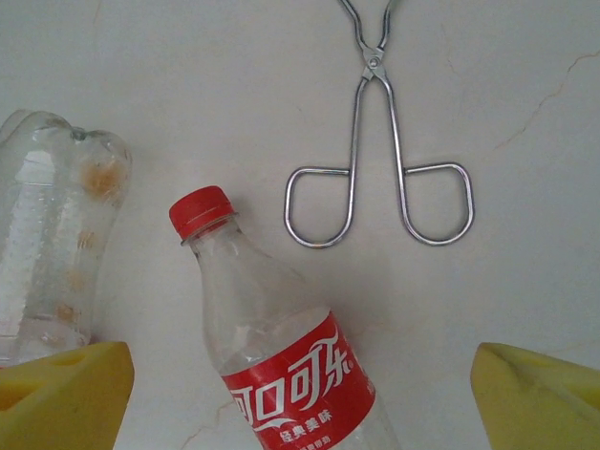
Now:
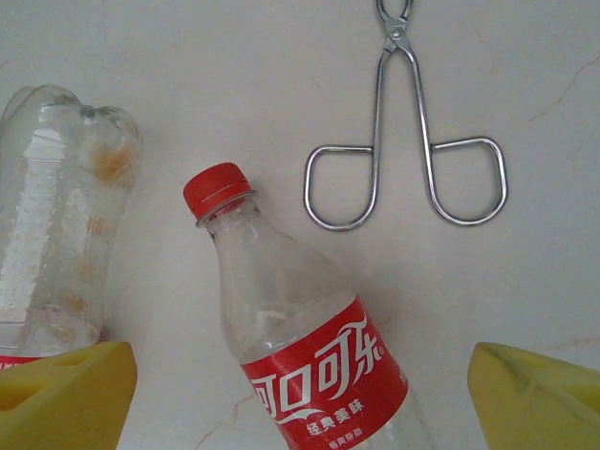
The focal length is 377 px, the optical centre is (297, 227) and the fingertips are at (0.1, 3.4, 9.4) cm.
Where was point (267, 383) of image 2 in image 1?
[245, 394]
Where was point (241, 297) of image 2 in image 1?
[222, 313]
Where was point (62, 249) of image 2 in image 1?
[54, 265]
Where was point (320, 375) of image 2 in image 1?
[292, 388]
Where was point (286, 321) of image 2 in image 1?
[263, 336]
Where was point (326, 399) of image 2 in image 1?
[298, 410]
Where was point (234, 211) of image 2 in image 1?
[217, 232]
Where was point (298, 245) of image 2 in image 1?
[276, 263]
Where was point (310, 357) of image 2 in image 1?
[283, 371]
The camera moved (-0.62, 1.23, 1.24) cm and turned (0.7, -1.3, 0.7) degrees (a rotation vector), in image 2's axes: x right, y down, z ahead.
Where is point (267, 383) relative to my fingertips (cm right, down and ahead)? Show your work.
Match in image 1: (245, 394)
Lens distortion: small
With the camera's turn undone = (245, 394) rotated by (-0.7, 1.3, -0.7) degrees = (256, 400)
Disparity in y = 400 - 383 = 17 px
Pixels from centre = 400 - 227 = 173 px
Depth = (focal length * move down - pixels from centre * move ahead) / disparity = (377 * 1.23 - 173 * 1.24) / 17 = (463.71 - 214.52) / 17 = 249.19 / 17 = 14.7 cm
Right of the camera = (x - centre x) * depth / focal length = (267 - 297) * 14.7 / 377 = -1.2 cm
Down from the camera = (y - centre y) * depth / focal length = (383 - 227) * 14.7 / 377 = 6.1 cm
From the fingertips = (right, down, depth) - fingertips = (-1.2, 6.1, 14.7) - (0.1, 3.4, 9.4) = (-1.3, 2.7, 5.3) cm
Would closing now pinch that exact spot? no
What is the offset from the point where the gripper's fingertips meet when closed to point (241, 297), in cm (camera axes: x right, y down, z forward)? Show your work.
Match in image 1: (222, 313)
Lens distortion: small
With the camera's turn undone = (222, 313) rotated by (-0.7, 1.3, -0.7) degrees = (232, 318)
Disparity in y = 318 - 297 = 21 px
Pixels from centre = 318 - 227 = 91 px
Depth = (focal length * move down - pixels from centre * move ahead) / disparity = (377 * 1.23 - 91 * 1.24) / 21 = (463.71 - 112.84) / 21 = 350.87 / 21 = 16.7 cm
Right of the camera = (x - centre x) * depth / focal length = (241 - 297) * 16.7 / 377 = -2.5 cm
Down from the camera = (y - centre y) * depth / focal length = (297 - 227) * 16.7 / 377 = 3.1 cm
From the fingertips = (right, down, depth) - fingertips = (-2.5, 3.1, 16.7) - (0.1, 3.4, 9.4) = (-2.6, -0.3, 7.3) cm
Would closing now pinch that exact spot? no
